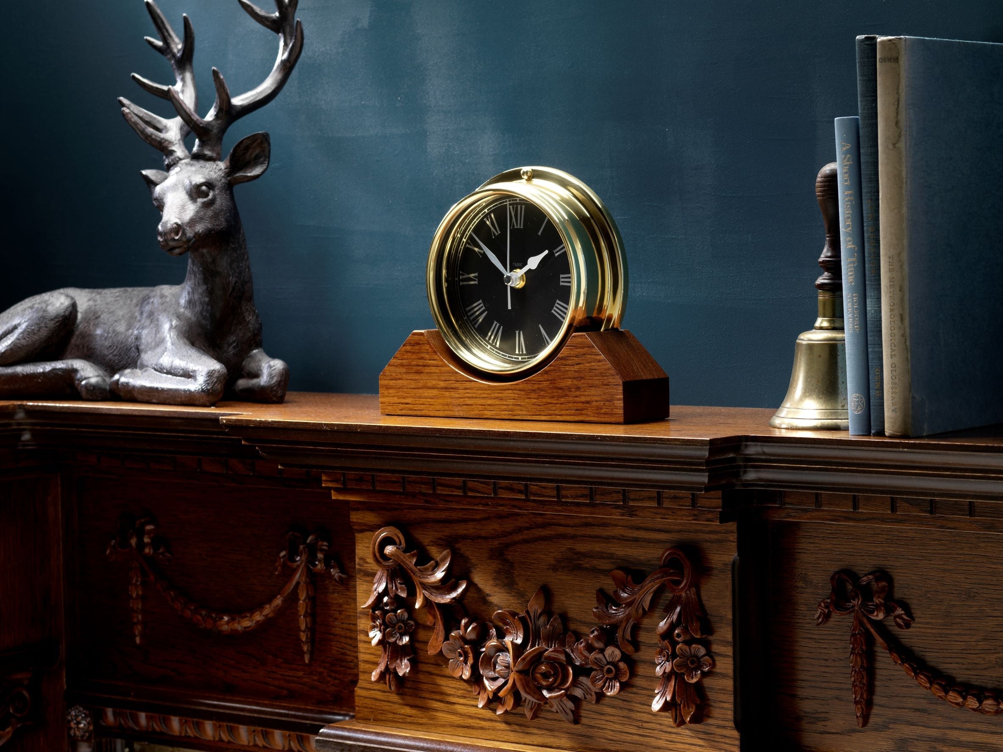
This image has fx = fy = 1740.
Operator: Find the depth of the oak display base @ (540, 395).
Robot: Roughly 108.1 cm.
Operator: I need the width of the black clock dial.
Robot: Roughly 10.4 cm.
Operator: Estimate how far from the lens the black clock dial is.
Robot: Roughly 111.1 cm.
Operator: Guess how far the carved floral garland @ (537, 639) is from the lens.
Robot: Roughly 109.4 cm.
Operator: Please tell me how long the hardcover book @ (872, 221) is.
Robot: Roughly 22.7 cm.
